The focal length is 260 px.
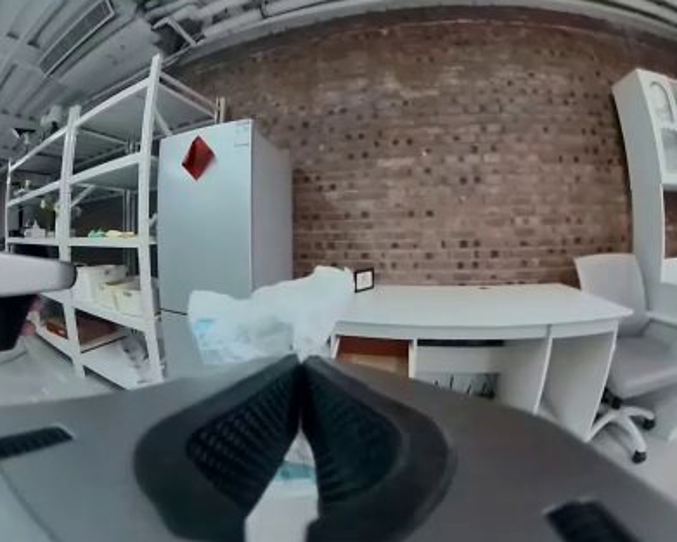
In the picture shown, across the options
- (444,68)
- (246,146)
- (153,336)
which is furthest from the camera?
(444,68)

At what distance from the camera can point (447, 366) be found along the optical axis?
140.3 centimetres

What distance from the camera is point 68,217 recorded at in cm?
123.0

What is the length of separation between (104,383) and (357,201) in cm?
215.7

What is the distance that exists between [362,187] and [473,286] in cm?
83.7

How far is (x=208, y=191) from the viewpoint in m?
0.979

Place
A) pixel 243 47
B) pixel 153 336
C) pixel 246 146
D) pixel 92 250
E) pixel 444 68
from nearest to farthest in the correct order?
pixel 246 146 < pixel 153 336 < pixel 444 68 < pixel 243 47 < pixel 92 250

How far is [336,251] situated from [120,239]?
3.956 feet

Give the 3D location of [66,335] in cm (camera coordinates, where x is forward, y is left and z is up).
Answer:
(138.2, 202.6, -58.8)

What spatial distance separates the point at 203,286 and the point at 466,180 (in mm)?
1468

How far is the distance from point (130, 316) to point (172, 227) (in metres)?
0.583

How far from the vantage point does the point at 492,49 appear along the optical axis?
1195 millimetres

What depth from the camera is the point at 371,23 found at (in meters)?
1.293

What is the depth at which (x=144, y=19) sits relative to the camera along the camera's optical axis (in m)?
1.043

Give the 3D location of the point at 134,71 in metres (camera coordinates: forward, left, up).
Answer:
(1.543, 1.876, 1.812)

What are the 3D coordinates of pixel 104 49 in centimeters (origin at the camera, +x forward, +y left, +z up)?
(113.5, 186.7, 174.9)

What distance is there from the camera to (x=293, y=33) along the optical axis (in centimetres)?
138.7

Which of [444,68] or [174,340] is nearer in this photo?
[174,340]

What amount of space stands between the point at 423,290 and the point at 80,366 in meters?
2.406

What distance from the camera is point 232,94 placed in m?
1.527

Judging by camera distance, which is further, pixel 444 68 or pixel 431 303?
pixel 444 68

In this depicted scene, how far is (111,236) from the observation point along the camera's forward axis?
1093 mm

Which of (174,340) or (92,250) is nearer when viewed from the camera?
(174,340)
